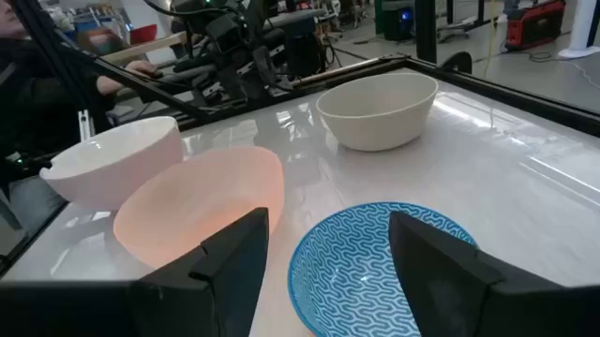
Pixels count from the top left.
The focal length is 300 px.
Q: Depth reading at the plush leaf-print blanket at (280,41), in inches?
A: I can't spot any plush leaf-print blanket.
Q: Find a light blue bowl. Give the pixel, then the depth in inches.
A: (375,272), 10.2 in
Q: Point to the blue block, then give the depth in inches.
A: I don't see a blue block.
